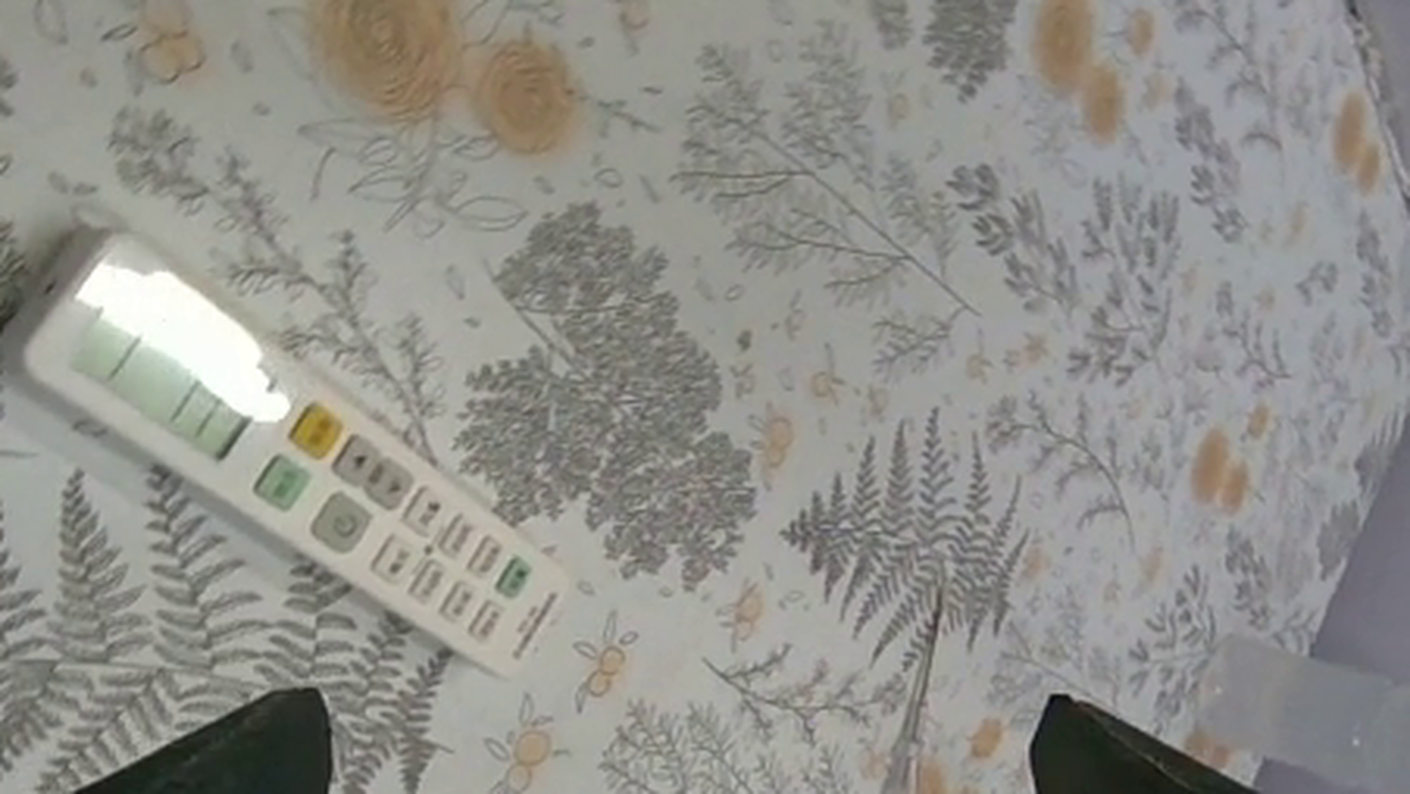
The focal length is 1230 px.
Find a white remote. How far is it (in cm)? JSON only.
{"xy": [114, 336], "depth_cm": 24.3}
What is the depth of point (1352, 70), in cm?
64.3
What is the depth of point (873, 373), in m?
0.436
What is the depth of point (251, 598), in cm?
29.7
